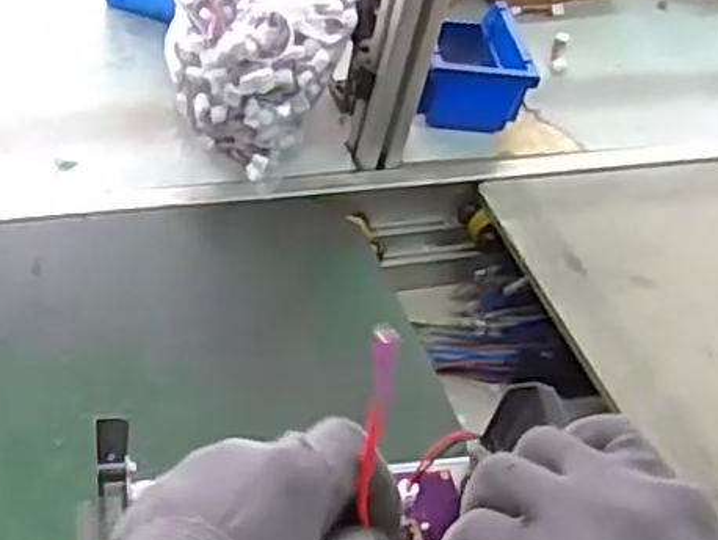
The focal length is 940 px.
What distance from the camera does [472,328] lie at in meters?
0.831

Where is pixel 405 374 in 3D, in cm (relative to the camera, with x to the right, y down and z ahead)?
(3.1, 7.2, 68.5)

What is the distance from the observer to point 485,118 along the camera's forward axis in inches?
34.56

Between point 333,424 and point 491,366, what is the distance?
1.569 feet

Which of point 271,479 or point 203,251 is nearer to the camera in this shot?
point 271,479

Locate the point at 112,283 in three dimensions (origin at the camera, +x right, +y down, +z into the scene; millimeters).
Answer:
(-178, 9, 662)

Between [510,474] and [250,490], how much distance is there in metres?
0.098

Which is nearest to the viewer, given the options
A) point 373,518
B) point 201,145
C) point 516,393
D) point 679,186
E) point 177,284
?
point 373,518

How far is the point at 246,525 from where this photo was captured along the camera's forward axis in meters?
0.298

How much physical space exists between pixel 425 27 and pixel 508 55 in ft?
0.656

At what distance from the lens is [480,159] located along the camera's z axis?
34.50 inches

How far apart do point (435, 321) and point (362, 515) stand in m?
0.505

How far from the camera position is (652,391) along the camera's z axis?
0.732 metres

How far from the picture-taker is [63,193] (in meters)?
0.742

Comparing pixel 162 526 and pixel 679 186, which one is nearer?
pixel 162 526

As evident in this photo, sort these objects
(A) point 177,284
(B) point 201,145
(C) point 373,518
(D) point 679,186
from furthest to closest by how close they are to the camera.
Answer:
(D) point 679,186, (B) point 201,145, (A) point 177,284, (C) point 373,518

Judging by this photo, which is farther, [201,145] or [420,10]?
[201,145]

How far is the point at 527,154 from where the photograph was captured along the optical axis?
895 millimetres

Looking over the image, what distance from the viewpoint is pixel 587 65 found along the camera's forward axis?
40.47 inches

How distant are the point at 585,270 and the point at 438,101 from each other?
0.201m

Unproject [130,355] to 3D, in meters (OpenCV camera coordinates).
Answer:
(-0.155, 0.057, 0.629)

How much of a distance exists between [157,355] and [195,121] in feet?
0.776

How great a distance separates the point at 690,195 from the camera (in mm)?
909
